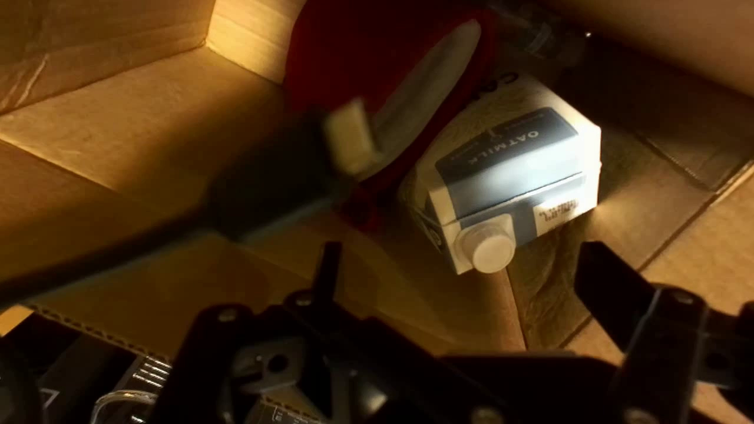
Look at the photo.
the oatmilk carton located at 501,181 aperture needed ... 10.6 cm
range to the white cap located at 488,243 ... 23.2 cm
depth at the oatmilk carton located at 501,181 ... 23.1 cm
